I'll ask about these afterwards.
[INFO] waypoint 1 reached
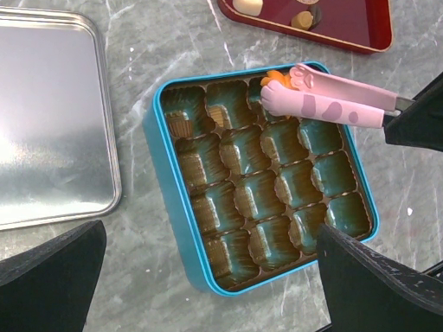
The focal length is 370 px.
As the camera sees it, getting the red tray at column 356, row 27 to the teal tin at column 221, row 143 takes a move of 17cm left, 16cm down and 12cm back.
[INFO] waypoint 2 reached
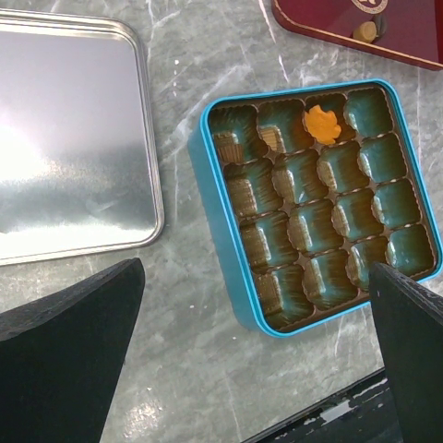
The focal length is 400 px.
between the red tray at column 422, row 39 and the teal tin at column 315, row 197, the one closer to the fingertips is the teal tin.
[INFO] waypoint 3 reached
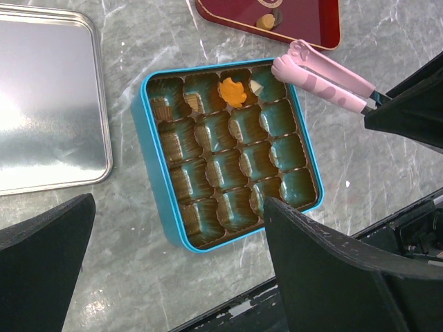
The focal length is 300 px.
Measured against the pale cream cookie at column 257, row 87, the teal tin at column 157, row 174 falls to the left in the image.
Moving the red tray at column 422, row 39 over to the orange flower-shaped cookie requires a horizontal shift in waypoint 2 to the left.
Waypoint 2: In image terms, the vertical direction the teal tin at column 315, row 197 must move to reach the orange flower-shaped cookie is up.
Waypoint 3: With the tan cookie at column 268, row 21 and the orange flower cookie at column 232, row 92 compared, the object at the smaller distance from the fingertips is the orange flower cookie.
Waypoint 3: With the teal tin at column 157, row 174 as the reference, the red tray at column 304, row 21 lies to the right in the picture.
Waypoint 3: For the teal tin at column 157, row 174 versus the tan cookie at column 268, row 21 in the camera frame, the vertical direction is down.
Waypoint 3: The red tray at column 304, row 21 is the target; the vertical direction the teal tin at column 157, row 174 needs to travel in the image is up.
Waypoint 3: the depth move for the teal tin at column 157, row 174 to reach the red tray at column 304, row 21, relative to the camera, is farther
